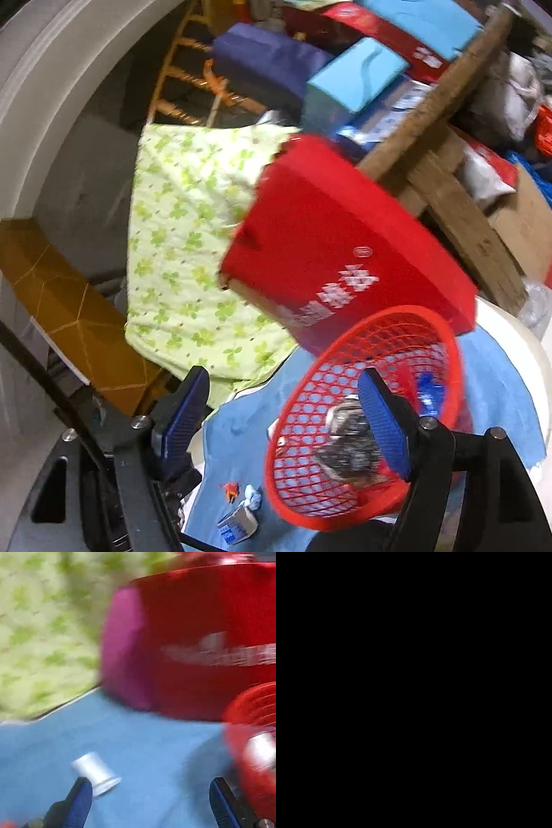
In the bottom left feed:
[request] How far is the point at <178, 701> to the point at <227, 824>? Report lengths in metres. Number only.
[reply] 0.40
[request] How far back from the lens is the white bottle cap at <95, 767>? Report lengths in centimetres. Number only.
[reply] 41
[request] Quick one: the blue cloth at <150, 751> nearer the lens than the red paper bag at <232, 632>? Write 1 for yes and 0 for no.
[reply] 0
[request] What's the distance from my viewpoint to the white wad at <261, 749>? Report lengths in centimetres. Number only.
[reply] 25
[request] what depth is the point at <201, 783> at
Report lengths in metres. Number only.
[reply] 0.32
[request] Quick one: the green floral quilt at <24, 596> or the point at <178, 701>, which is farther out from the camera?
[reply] green floral quilt at <24, 596>
